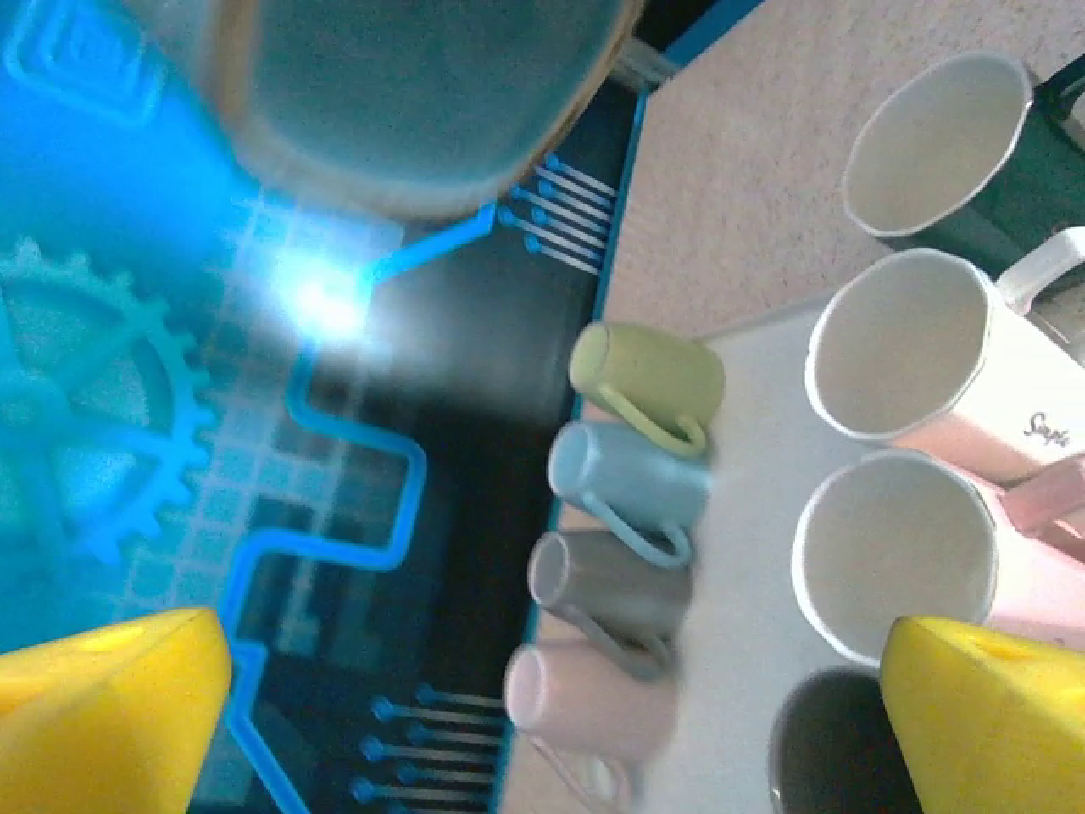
In this photo, which way should my eyes move to go from the blue mug seen at [604, 467] to the dark grey mug seen at [967, 165], left or right?
A: right B: left
A: right
If this photo were mirrored horizontally, which would appear on the right, the dark grey mug seen at [967, 165] or the blue mug seen at [604, 467]?
A: the blue mug B: the dark grey mug
A: the blue mug
Suppose the pale mug seen at [928, 360] and the task mug seen at [656, 380] were shifted, keeping their distances from the camera, so it looked straight through both. Which would be at the back, the pale mug seen at [928, 360] or the task mug seen at [656, 380]?
A: the task mug B: the pale mug
A: the task mug
Explaining to a person looking back at the camera: is the pale mug seen at [928, 360] on their right or left relative to the task mug seen at [656, 380]?
A: right B: left
B: left
After releasing the pale mug seen at [928, 360], which way in the camera image should the wrist move to get to the task mug seen at [656, 380], left or right?
A: right B: left
B: left
